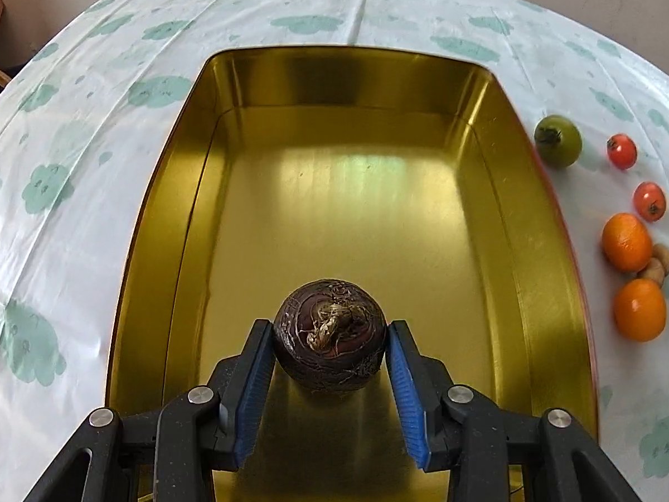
open gripper how much for the dark brown round fruit at (328, 324) (centimeters)?
=> 3.7
What is the direct line distance between the gold tin tray at (387, 170) and the dark brown round fruit at (328, 324) (centimeters)?
=> 11.9
The dark brown round fruit at (328, 324) and the green tomato: which one is nearer to the camera?
=> dark brown round fruit
